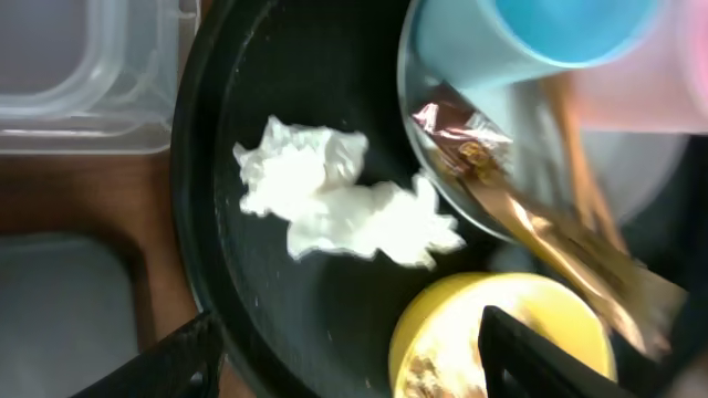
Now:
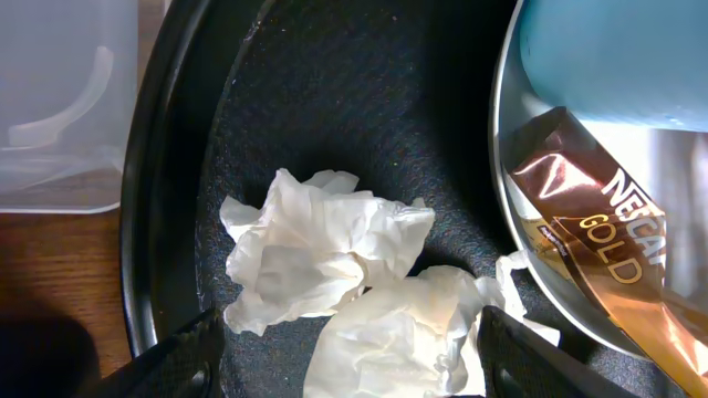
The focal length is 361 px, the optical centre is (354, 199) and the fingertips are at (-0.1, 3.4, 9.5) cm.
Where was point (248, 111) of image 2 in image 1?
[246, 90]
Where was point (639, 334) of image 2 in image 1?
[498, 212]
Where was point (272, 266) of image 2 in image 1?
[269, 171]
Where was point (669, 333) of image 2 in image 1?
[511, 206]
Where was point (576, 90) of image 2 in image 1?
[453, 64]
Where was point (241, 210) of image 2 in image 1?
[246, 149]
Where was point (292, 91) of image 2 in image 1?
[274, 76]
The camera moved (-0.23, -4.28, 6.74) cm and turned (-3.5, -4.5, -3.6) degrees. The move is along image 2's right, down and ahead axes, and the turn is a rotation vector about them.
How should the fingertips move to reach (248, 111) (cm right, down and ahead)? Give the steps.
Match in image 1: (246, 90)
Lens distortion: small
Without the rotation = (246, 90) rotated by (3.5, 4.5, 3.6) degrees = (282, 62)
Shift in y = 62 − 111 = -49 px
Pixels from centre = 62 − 199 = -137 px
Depth = (focal length × move down − pixels from centre × move ahead) ÷ shift = (361 × (-4.28) − (-137) × 6.74) ÷ (-49) = (-1545.08 − (-923.38)) ÷ (-49) = -621.7 ÷ (-49) = 12.7 cm
Right of the camera = (x − centre x) × depth ÷ focal length = (248 − 354) × 12.7 ÷ 361 = -3.7 cm
Down from the camera = (y − centre y) × depth ÷ focal length = (111 − 199) × 12.7 ÷ 361 = -3.1 cm
From the fingertips = (right, down, depth) − fingertips = (-3.7, -3.1, 12.7) − (-0.1, 3.4, 9.5) = (-3.6, -6.5, 3.2) cm
Is that point where the fingertips would close? no
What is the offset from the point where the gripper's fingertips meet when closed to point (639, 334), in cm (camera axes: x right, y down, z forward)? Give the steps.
Match in image 1: (498, 212)
Lens distortion: small
Without the rotation = (498, 212) rotated by (3.5, 4.5, 3.6) degrees = (531, 200)
Shift in y = 200 − 334 = -134 px
Pixels from centre = 200 − 199 = 1 px
Depth = (focal length × move down − pixels from centre × move ahead) ÷ shift = (361 × (-4.28) − 1 × 6.74) ÷ (-134) = (-1545.08 − 6.74) ÷ (-134) = -1551.82 ÷ (-134) = 11.6 cm
Right of the camera ≈ 9.3 cm
Down from the camera ≈ 4.4 cm
From the fingertips = (right, down, depth) − fingertips = (9.3, 4.4, 11.6) − (-0.1, 3.4, 9.5) = (9.4, 1.0, 2.1) cm
Is that point where the fingertips would close? no
